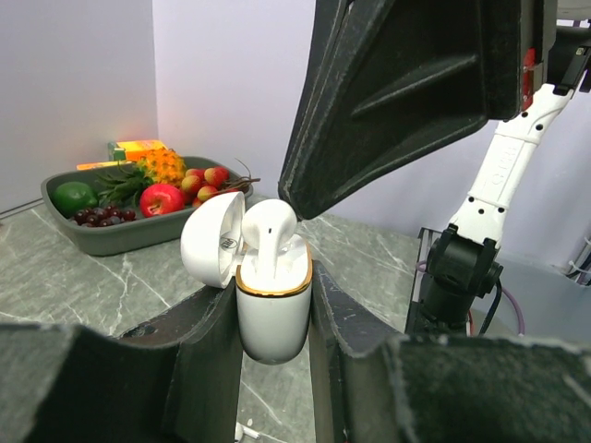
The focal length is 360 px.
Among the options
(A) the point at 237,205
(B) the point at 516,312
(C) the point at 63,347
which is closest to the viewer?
(C) the point at 63,347

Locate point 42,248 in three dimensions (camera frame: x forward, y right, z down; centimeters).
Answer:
(58.1, -40.8, 4.0)

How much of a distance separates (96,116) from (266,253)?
0.851m

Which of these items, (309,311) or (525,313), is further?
(525,313)

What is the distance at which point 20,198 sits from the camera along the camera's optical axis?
715 mm

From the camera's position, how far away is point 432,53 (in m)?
0.121

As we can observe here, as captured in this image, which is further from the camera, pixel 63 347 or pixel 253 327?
pixel 253 327

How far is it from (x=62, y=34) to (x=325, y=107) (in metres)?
0.794

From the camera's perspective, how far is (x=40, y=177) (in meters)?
0.735

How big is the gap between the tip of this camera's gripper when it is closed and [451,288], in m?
0.413

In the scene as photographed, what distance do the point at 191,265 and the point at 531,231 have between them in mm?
804

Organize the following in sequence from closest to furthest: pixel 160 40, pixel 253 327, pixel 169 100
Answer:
pixel 253 327
pixel 160 40
pixel 169 100

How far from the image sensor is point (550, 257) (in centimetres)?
72.8

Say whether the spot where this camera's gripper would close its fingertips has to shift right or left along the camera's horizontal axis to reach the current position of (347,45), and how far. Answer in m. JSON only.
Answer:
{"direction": "right", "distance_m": 0.022}

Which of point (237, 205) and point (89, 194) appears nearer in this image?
point (237, 205)

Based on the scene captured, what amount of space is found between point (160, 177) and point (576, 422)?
75.2cm

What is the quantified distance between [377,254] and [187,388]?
0.650 metres

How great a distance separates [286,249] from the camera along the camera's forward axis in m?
0.113

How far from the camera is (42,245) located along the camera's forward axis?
23.23 inches

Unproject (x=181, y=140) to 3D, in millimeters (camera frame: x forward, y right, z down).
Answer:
(946, -296, -218)

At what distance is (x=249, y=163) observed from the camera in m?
0.895

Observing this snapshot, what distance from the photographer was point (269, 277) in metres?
0.100

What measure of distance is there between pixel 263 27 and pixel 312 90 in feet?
2.413

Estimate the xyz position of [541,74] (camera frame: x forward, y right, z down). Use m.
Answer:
(0.127, 0.088, -0.053)

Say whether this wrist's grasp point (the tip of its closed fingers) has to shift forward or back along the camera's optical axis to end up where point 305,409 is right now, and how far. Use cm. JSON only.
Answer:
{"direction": "forward", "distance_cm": 24.1}

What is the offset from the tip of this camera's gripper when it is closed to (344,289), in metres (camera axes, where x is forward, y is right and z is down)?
(0.433, 0.087, 0.088)

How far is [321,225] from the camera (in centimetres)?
76.4
